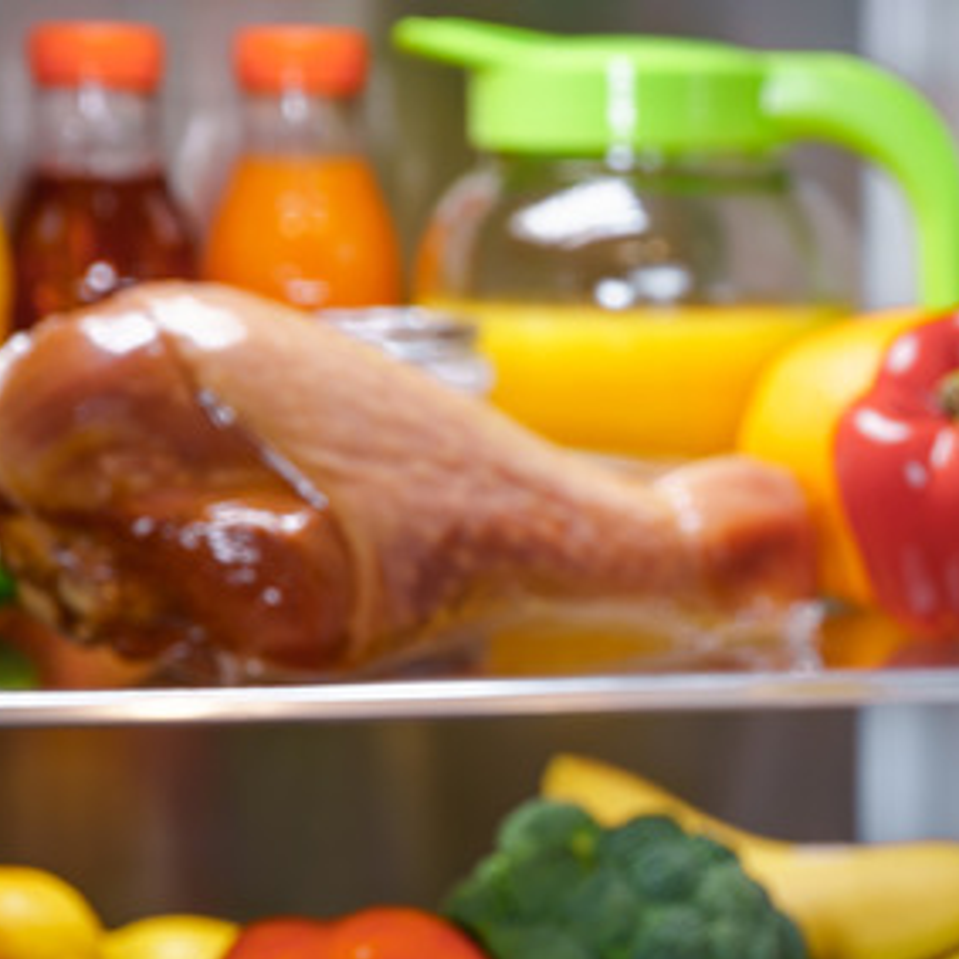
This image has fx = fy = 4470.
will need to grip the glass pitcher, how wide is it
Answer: About 0.13 metres.
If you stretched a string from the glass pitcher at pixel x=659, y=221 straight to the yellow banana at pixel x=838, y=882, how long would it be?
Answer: About 0.21 metres.
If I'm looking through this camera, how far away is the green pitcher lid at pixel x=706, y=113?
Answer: About 1.35 metres.
